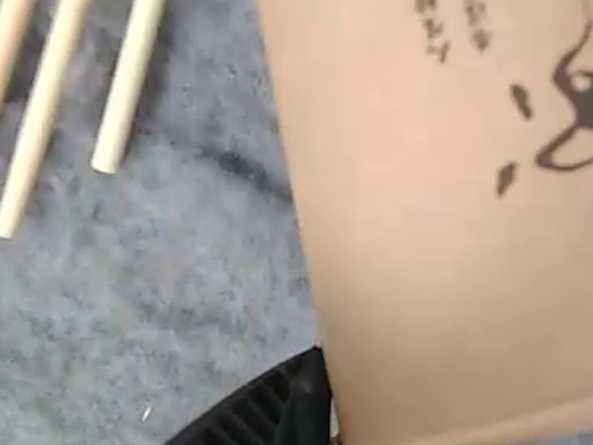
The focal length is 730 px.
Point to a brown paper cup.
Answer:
(505, 161)

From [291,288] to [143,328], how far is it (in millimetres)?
38

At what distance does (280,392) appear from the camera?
122 millimetres

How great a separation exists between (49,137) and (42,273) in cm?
3.3

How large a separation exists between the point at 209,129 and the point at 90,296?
0.166 ft

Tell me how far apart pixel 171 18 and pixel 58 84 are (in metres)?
0.03

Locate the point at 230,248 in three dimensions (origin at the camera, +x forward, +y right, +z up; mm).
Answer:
(174, -15, -6)

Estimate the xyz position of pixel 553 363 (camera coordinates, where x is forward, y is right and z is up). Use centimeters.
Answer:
(9.2, 3.3, -1.8)

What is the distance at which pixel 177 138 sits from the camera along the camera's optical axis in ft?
0.56

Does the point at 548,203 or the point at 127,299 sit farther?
the point at 127,299

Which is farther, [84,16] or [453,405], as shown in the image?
[84,16]

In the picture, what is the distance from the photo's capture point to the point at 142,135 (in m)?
0.17

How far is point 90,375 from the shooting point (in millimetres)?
187

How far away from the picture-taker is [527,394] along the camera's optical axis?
9.3cm

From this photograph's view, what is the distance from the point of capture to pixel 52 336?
185mm

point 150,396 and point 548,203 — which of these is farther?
point 150,396

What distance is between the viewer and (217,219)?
173mm

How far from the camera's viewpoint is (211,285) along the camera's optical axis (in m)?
0.18
